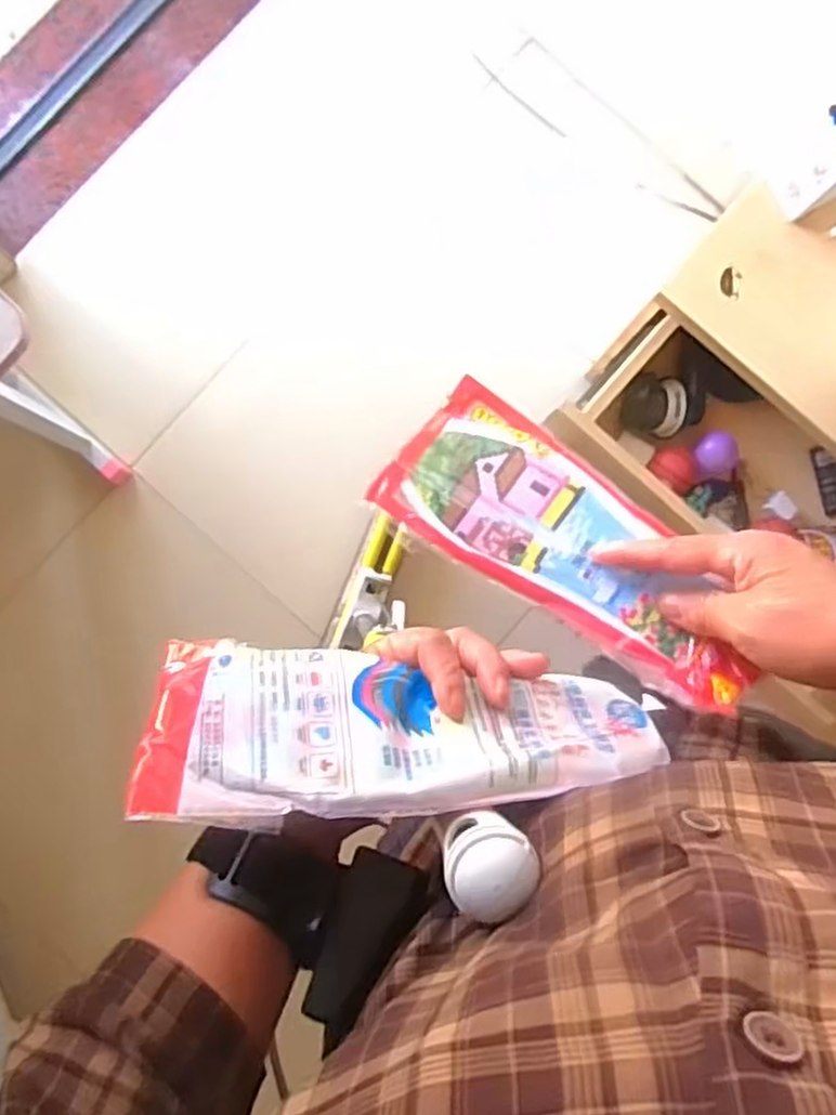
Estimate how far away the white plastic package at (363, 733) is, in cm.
34.5
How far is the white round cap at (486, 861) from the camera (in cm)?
30.6
